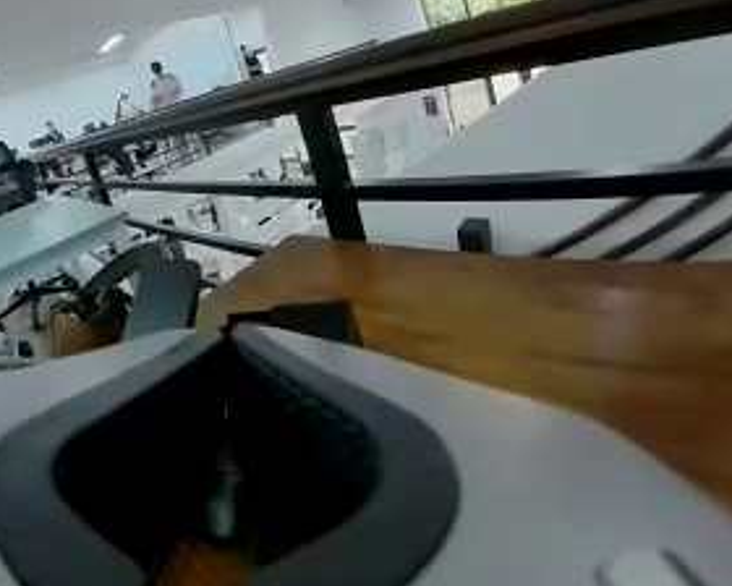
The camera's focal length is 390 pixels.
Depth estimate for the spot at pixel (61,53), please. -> 316.0 cm
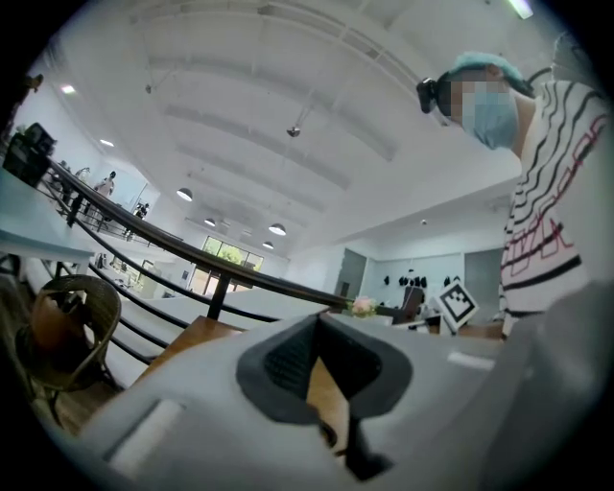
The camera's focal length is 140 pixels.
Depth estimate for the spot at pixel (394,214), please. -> 199.3 cm
